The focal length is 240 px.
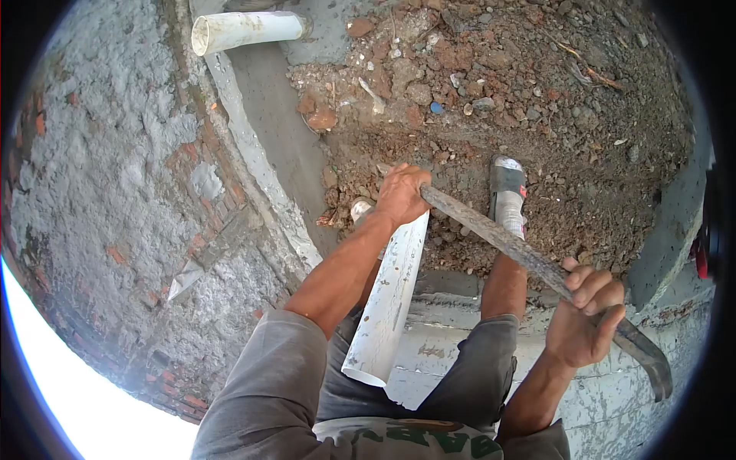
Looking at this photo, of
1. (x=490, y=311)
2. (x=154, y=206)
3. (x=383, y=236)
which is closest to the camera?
(x=383, y=236)

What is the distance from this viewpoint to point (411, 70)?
440mm

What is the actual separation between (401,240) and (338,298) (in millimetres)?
290

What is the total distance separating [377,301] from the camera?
0.456 meters

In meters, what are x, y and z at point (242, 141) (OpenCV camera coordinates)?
(-0.343, -0.238, 0.586)

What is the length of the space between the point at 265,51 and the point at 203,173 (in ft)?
2.073

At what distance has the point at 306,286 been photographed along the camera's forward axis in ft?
1.011

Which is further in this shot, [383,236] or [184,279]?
[184,279]

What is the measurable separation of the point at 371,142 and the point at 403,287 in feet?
1.535

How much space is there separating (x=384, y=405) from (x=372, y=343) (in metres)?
0.173

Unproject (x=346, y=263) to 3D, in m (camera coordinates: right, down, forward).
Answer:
(-0.021, 0.055, 0.331)

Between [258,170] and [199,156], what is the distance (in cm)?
47.8

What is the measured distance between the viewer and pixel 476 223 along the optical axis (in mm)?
280

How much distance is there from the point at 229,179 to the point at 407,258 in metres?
0.945

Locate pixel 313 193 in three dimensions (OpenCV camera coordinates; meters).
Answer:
(-0.157, -0.100, 0.763)

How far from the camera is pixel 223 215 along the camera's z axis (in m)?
0.990

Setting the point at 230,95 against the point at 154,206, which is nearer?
the point at 230,95

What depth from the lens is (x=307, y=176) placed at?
734 mm

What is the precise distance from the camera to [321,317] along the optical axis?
0.300m

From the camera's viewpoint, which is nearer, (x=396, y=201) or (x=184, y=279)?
(x=396, y=201)

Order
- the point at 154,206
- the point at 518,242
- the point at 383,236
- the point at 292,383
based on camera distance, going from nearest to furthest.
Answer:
the point at 292,383 → the point at 518,242 → the point at 383,236 → the point at 154,206

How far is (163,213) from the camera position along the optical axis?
2.284 feet

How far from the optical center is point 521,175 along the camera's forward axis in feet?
1.789
